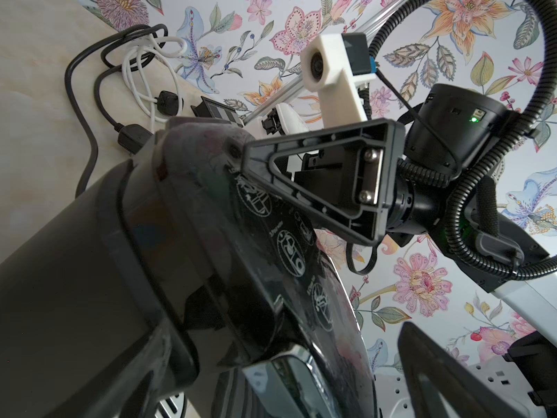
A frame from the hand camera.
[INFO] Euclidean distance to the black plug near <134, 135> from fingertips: 0.346 meters
